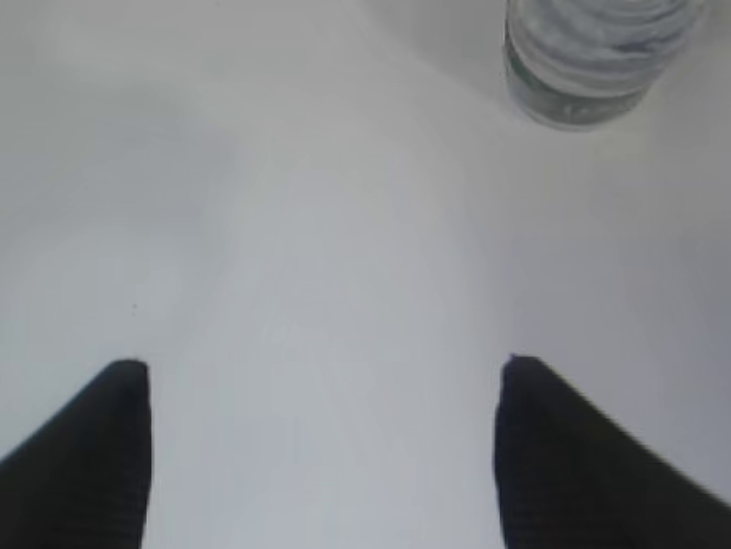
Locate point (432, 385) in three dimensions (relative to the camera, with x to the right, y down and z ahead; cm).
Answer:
(3.0, 4.9, 36.8)

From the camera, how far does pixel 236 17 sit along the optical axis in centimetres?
38.1

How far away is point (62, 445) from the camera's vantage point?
0.091 metres

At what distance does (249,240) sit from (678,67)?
0.205 metres

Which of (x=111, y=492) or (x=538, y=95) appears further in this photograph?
(x=538, y=95)

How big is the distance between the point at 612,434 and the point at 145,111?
337 millimetres

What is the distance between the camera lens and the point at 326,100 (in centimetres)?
37.5

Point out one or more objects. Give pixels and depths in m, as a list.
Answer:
- bottle [608,4]: 0.215 m

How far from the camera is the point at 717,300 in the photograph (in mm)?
349

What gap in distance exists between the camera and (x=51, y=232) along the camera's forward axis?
399 millimetres

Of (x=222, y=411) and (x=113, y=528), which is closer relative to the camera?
(x=113, y=528)

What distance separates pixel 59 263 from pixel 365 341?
0.161 m

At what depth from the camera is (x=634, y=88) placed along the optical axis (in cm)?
27.1

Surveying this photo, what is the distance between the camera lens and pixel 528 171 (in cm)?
36.0

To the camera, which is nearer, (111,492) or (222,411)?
(111,492)

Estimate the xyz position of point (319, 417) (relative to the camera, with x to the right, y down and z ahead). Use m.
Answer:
(-0.021, 0.066, 0.377)

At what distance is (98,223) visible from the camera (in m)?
0.394

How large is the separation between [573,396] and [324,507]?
28.7 cm
